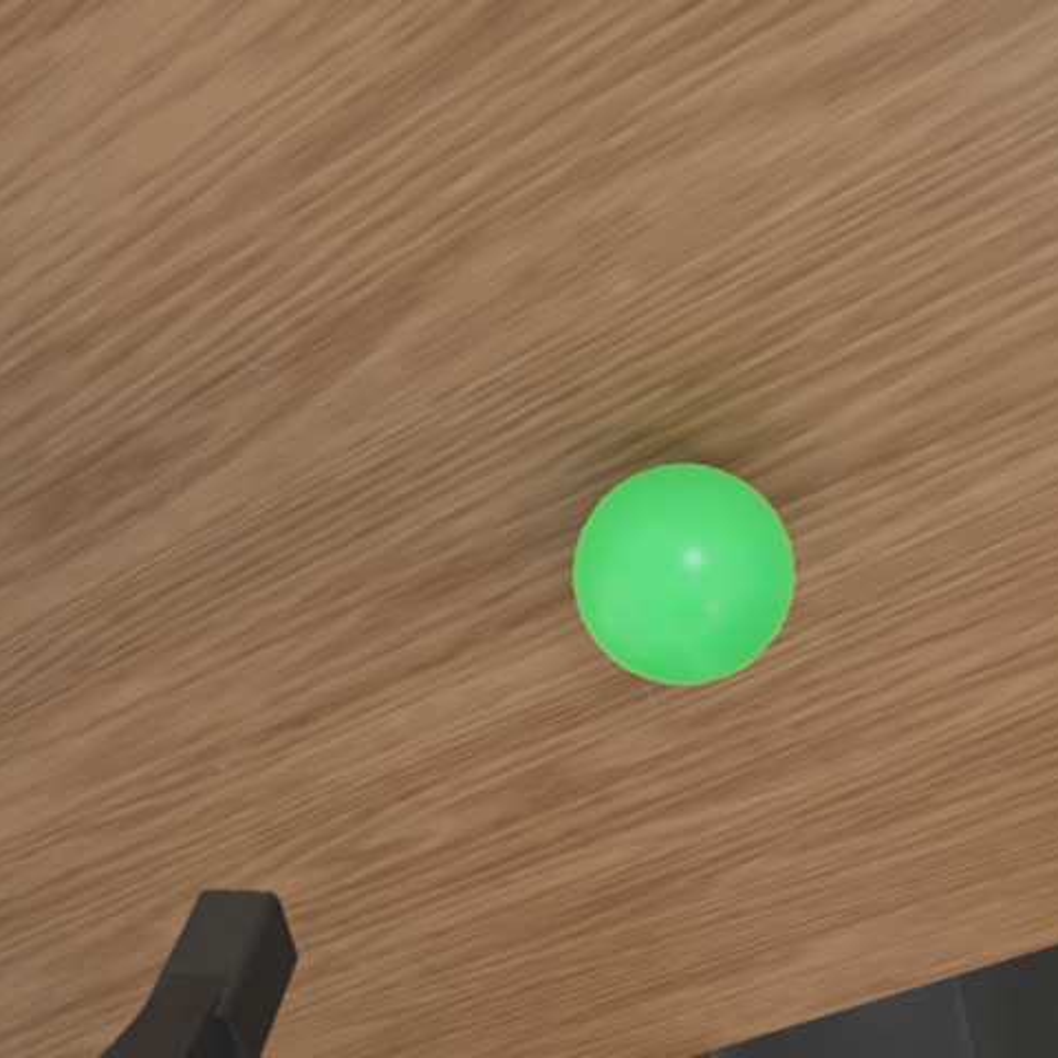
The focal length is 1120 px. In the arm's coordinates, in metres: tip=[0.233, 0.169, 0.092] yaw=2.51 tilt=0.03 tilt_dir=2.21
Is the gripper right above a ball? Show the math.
Ball: pixel (684, 574)
Going straight down, the gripper lands at: (723, 616)
Gap right in the image ≈ -0.007 m
Gap up in the image ≈ 0.007 m
Image right, in the arm's axes = (cos(yaw), sin(yaw)) = (cos(2.51), sin(2.51)) = (-0.807, 0.590)
Image up, in the arm's axes = (-sin(yaw), cos(yaw)) = (-0.590, -0.807)
Move = gap right × image right + gap up × image up = -0.007 × (-0.807, 0.590) + 0.007 × (-0.590, -0.807) = (0.002, -0.010) m
Goal = tip + move = (0.233, 0.169) + (0.002, -0.010) = (0.235, 0.159) m
Distance to move = √(0.002² + (-0.010)²) = 0.010 m
Lined up (within 0.02 m)? 0.010 < 0.02, so yes
